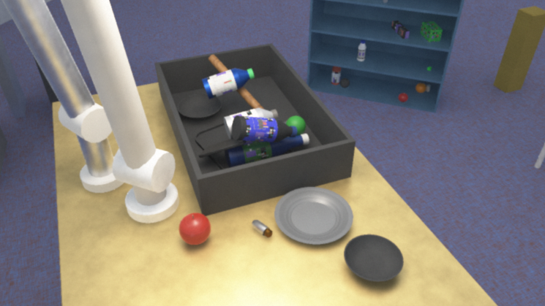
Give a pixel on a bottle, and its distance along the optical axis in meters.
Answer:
(227,82), 1.323 meters

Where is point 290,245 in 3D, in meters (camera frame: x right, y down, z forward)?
(0.041, 0.209, 1.027)

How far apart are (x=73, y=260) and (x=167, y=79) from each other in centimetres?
69.6

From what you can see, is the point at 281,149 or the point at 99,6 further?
the point at 281,149

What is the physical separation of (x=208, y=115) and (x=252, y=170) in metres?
0.43

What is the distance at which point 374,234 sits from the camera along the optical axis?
3.320 feet

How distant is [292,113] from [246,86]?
0.23 meters

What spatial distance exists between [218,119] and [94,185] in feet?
1.41

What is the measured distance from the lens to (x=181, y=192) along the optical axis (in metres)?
1.17

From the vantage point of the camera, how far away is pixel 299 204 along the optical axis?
1.12 m

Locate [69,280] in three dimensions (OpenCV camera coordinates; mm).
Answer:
(-424, 267, 961)

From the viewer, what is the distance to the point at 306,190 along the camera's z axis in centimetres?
114.6

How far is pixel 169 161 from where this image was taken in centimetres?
105.0

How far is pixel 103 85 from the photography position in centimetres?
85.1

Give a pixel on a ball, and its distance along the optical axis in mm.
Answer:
[297, 123], 1255 mm

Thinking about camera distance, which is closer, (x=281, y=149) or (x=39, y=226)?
(x=281, y=149)

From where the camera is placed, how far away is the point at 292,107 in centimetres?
146.7

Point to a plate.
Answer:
(314, 215)

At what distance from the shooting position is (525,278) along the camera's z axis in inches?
75.64

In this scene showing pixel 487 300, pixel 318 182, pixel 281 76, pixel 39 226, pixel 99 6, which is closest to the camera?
pixel 99 6
